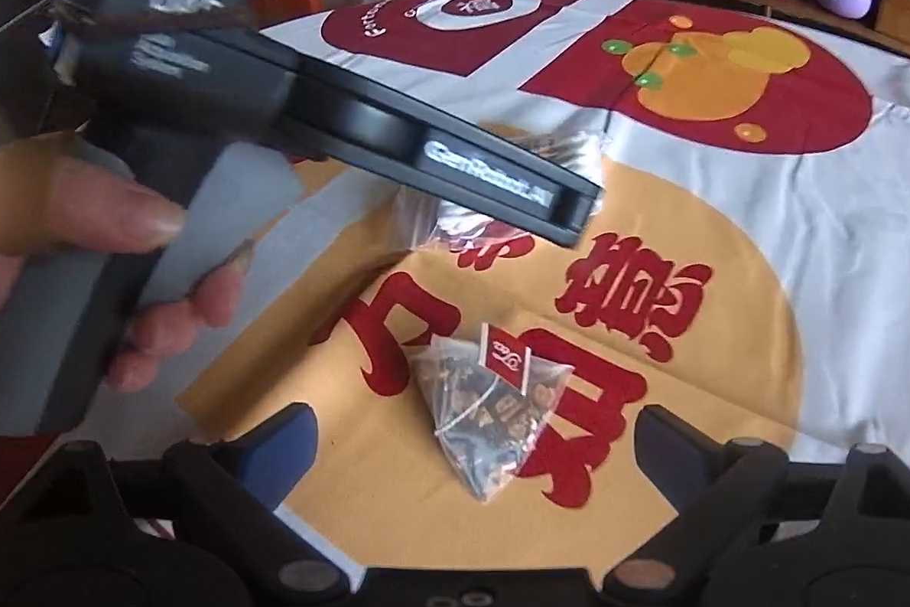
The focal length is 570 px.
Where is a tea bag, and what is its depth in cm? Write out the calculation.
Location: (492, 406)
Edge pixels: (415, 377), (538, 441)
Apparent span = sqrt((538 - 415)**2 + (441 - 377)**2) = 139 px
Physical span ~ 4.9 cm
Depth = focal length * physical span / apparent span = 570 * 4.9 / 139 = 20.1 cm
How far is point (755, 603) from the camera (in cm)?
4.8
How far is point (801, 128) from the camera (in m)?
0.30
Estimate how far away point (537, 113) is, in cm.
32.6
